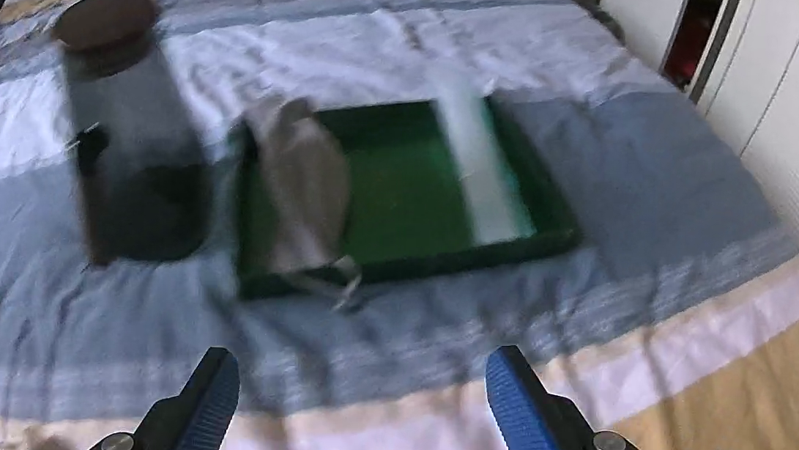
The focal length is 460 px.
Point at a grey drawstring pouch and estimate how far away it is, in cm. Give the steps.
Pixel: (300, 157)
Edges: (273, 206), (349, 196)
Size in the image = √((349 − 273)² + (206 − 196)²) = 77 px
Physical size ≈ 7.6 cm
Distance from the camera = focal length × physical size ÷ size in the image = 460 × 7.6 ÷ 77 = 45.4 cm
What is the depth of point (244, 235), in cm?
44.3
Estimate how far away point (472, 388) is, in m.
0.364
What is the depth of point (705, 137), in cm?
58.7
